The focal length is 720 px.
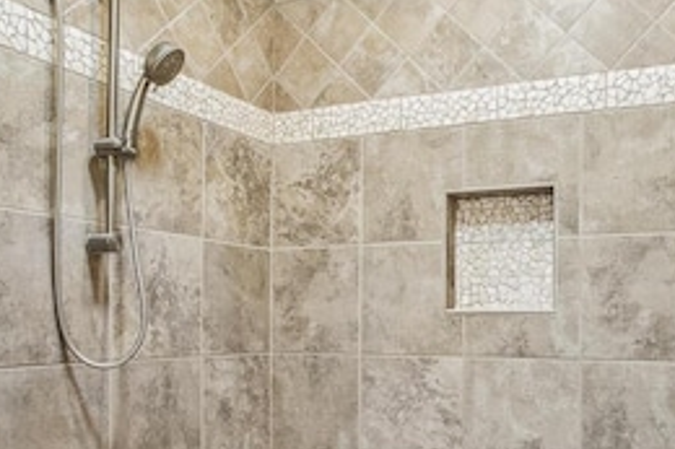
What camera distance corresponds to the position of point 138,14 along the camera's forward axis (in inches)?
76.8

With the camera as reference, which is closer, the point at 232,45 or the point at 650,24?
the point at 650,24

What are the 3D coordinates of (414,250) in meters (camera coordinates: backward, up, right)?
(-2.09, -0.08, 0.23)

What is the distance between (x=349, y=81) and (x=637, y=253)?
1014 millimetres

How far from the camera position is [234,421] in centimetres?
212

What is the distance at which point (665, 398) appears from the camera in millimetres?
1693

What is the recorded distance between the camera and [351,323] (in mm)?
2160

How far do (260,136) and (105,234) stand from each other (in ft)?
2.42

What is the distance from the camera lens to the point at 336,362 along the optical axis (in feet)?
7.12

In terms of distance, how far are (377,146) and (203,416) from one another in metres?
0.93

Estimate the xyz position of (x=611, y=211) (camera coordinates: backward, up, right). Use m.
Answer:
(-1.82, 0.03, 0.72)

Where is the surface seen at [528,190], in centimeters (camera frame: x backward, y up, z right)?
(-198, 9, 54)

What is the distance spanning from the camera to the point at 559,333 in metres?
1.85

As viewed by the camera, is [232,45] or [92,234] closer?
[92,234]

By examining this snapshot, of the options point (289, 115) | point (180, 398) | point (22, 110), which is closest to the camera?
point (22, 110)

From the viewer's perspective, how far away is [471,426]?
1.94m

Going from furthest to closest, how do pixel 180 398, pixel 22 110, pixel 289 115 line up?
pixel 289 115 → pixel 180 398 → pixel 22 110

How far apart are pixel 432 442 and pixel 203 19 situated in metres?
1.36

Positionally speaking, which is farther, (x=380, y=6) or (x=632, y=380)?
(x=380, y=6)

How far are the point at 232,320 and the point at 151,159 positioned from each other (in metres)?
0.52

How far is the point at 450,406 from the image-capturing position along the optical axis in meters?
1.98

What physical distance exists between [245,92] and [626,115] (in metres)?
1.12

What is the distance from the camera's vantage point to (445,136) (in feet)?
6.84
